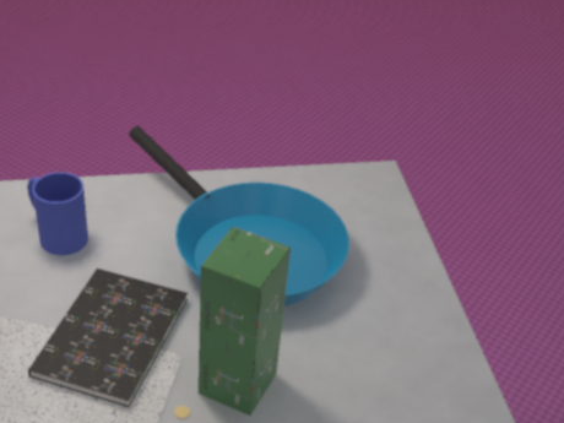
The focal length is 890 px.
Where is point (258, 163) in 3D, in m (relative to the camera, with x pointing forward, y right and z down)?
(2.761, -0.074, -0.147)

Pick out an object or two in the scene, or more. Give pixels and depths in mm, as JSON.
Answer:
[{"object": "mug", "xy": [63, 217], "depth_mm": 1186}, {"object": "book", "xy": [109, 337], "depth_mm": 1096}]

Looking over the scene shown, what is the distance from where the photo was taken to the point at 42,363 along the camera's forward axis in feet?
3.461

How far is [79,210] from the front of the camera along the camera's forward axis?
1.198 metres

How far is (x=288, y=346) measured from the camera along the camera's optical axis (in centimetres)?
113.0

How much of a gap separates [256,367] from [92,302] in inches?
10.67

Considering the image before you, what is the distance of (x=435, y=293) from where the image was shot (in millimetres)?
1227

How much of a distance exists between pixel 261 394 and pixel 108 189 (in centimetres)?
45.7

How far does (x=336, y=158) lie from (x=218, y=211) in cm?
154.3

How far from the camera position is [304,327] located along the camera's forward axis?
1157 mm

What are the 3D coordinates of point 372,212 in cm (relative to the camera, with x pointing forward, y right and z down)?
(135.3, 13.5, 0.2)

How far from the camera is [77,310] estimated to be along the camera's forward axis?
112.8 centimetres

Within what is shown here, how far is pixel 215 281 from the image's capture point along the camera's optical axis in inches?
36.58

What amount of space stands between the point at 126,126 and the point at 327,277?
1821 millimetres

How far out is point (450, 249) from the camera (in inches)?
99.00
